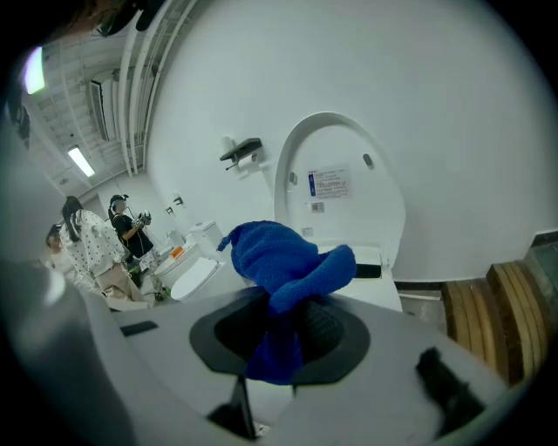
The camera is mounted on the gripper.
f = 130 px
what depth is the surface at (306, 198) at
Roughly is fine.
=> Roughly 49 cm.
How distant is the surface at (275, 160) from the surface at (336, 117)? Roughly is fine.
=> Roughly 40 cm.
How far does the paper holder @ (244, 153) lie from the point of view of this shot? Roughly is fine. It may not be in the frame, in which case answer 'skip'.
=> Roughly 74 cm.
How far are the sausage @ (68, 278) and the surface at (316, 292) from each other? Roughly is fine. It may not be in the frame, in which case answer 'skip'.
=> skip
